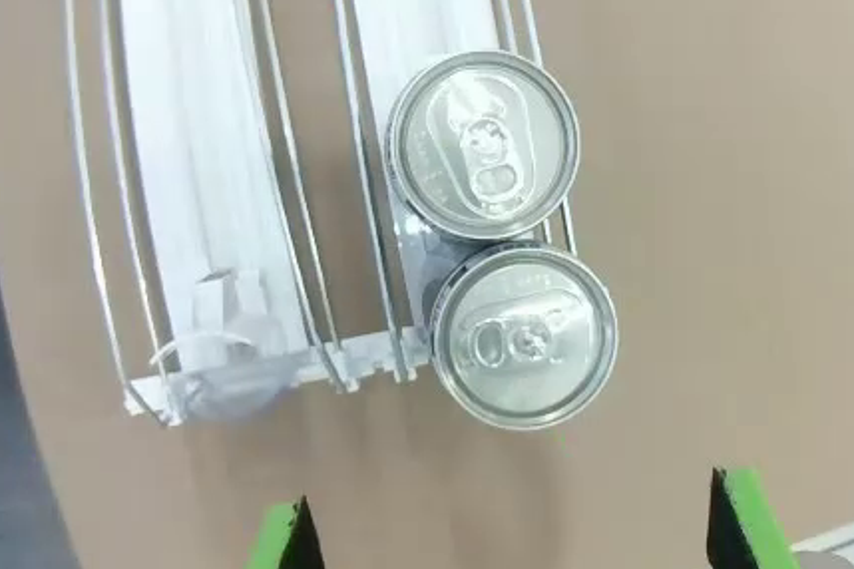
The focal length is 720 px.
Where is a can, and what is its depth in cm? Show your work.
Position in the image: (484, 126)
Edge pixels: (385, 146), (578, 146)
Span in the image = 578 - 385 = 193 px
Physical span: about 5.5 cm
Depth = focal length * physical span / span in the image = 720 * 5.5 / 193 = 20.5 cm
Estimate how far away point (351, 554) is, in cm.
36.0
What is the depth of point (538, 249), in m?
0.205
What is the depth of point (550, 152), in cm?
20.2
